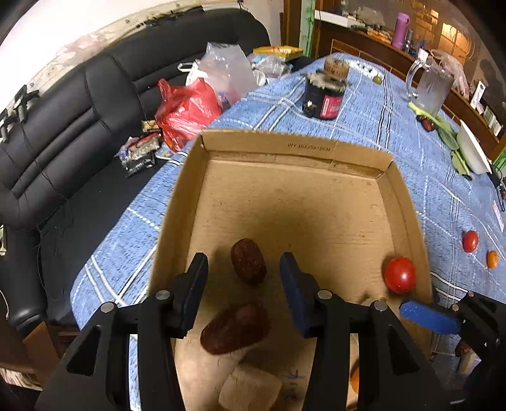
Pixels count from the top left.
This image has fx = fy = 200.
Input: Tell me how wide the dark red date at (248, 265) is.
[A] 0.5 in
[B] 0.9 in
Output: B
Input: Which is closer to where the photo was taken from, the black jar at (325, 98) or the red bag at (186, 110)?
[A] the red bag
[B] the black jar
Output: B
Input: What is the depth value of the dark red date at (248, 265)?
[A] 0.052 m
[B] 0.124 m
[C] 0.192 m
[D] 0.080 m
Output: B
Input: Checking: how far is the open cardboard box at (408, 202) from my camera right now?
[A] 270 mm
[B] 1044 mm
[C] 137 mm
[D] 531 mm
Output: C
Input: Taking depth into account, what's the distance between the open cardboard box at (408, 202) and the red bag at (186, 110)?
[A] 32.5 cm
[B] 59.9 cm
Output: B
